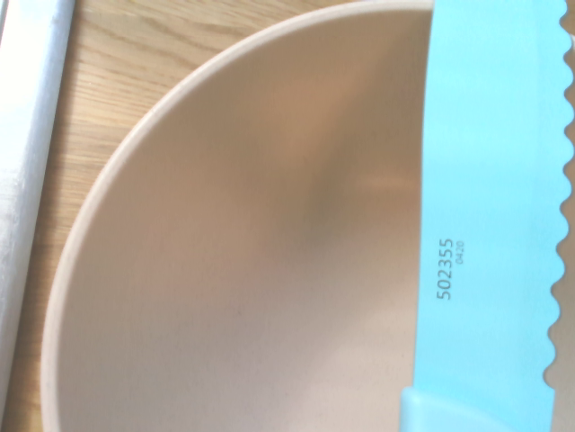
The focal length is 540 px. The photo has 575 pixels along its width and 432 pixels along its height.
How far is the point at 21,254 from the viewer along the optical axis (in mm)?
244

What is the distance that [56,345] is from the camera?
157 millimetres

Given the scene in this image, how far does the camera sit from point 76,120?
10.27 inches

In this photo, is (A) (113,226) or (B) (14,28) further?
(B) (14,28)

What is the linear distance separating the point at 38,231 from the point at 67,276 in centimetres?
10.4

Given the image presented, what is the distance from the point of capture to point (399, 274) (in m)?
0.26

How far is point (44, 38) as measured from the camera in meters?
0.26

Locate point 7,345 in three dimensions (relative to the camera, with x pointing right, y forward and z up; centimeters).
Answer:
(-12.3, 24.0, -5.8)

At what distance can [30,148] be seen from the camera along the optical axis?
0.25m

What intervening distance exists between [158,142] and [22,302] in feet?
0.40

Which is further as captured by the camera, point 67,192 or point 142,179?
point 67,192

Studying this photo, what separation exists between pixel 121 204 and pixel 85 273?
0.02m

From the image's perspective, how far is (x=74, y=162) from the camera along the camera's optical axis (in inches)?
10.12

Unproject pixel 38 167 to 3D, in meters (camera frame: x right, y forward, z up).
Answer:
(-0.114, 0.250, 0.020)

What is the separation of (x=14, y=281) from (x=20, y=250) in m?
0.01

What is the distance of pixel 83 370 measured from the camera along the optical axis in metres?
0.17

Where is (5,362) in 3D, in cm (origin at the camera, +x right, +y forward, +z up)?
(-12.4, 24.0, -6.6)

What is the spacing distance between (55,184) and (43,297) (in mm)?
52

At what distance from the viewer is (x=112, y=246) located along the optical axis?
179 mm
